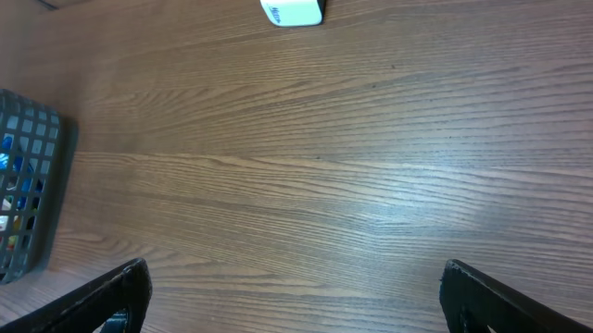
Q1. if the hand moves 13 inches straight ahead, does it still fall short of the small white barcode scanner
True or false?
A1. true

